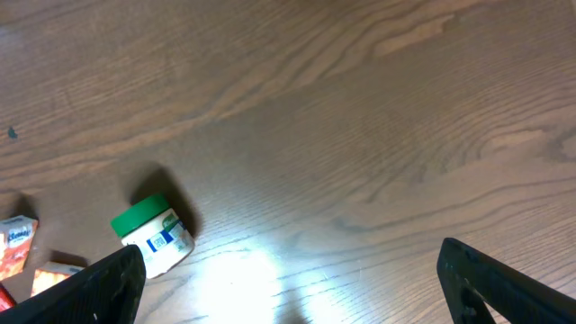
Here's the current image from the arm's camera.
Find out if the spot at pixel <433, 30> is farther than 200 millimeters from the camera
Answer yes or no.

yes

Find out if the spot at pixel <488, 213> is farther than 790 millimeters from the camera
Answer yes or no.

no

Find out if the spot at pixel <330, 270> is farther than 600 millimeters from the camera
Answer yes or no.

no

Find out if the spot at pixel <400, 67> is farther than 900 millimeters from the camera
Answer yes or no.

no

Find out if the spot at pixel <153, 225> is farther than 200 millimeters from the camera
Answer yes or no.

yes

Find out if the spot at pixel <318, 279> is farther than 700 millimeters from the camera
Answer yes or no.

no

